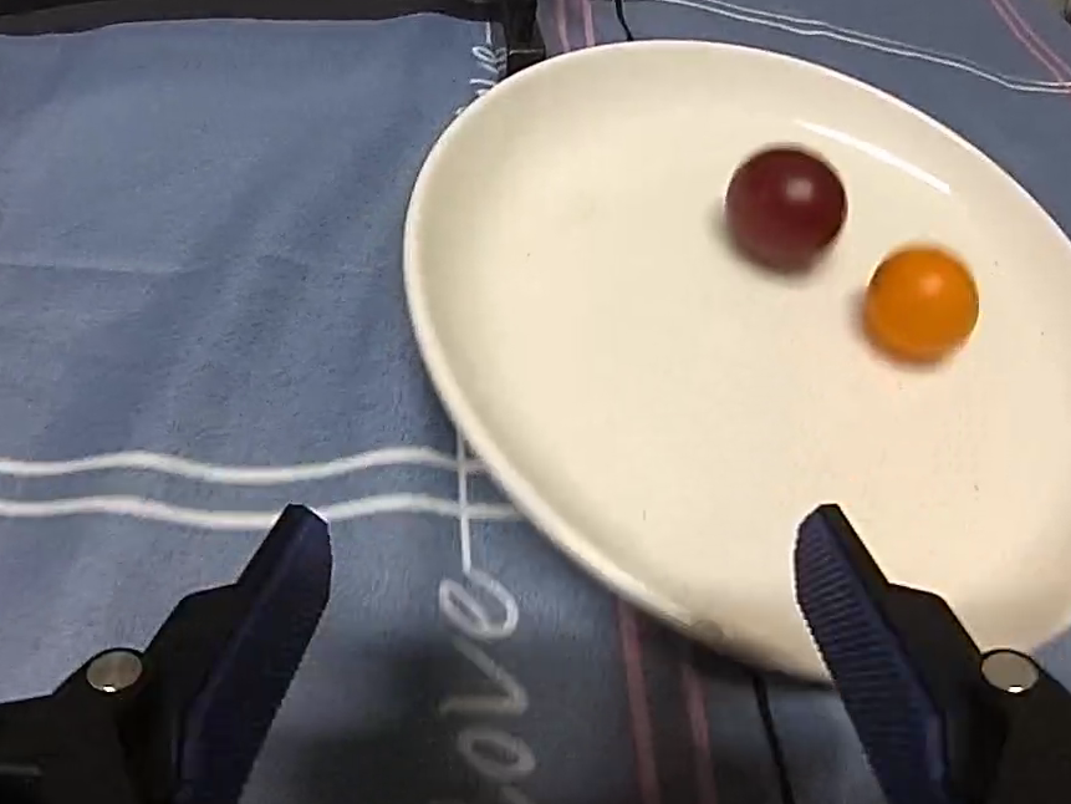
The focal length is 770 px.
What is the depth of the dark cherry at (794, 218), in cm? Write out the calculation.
True size: about 4.0 cm
Endpoints: (741, 165), (825, 250)
Size in pixels = sqrt((825 - 741)^2 + (250 - 165)^2) = 120 px
Distance = focal length * true size / size in pixels = 770 * 4.0 / 120 = 25.7 cm
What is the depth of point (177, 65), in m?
0.298
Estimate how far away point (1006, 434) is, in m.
0.226
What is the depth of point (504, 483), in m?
0.160
